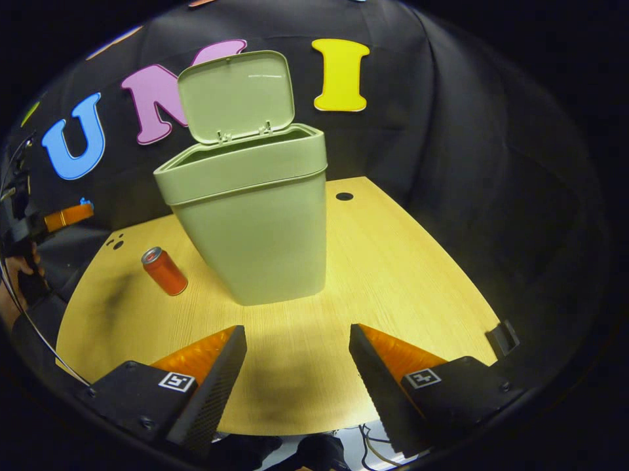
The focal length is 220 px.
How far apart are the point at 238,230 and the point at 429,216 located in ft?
2.47

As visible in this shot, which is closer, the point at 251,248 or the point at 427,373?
the point at 427,373

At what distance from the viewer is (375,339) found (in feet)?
0.38

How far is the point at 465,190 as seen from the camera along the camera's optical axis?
0.57 meters

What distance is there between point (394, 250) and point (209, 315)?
1.333 ft

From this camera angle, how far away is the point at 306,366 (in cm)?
25.4

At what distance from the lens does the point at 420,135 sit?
59.6 cm

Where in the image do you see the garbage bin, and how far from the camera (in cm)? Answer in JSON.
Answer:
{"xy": [255, 222], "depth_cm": 23.8}

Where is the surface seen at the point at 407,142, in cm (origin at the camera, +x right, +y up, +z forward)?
(32.9, 36.4, 61.9)

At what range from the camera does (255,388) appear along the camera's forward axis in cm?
22.2

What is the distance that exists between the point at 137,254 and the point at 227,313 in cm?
45.5

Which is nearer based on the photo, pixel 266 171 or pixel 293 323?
pixel 266 171

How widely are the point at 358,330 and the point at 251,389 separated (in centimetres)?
23.5

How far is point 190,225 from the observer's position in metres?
0.22

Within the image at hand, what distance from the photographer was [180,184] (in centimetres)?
17.9

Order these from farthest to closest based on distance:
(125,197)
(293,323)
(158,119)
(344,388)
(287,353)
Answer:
(125,197) → (158,119) → (293,323) → (287,353) → (344,388)

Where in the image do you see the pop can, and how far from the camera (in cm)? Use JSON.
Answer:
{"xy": [164, 271], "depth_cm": 33.4}

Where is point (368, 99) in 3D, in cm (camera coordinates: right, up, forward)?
(16.9, 45.0, 47.9)

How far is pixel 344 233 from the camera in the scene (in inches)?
19.53
